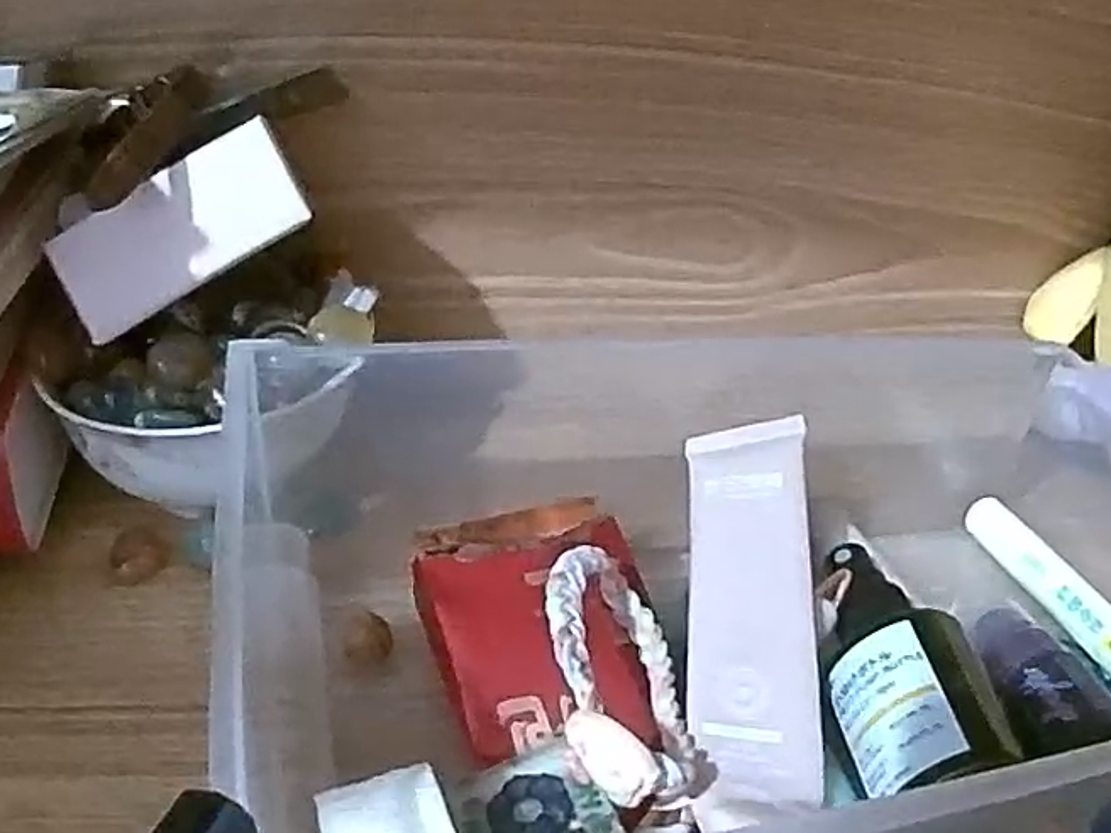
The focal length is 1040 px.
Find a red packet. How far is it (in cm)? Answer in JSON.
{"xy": [473, 574], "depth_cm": 25.7}
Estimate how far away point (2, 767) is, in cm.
21.8
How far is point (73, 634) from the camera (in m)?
0.257
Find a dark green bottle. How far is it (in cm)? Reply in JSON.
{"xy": [915, 713], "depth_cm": 22.8}
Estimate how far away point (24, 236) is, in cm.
23.6
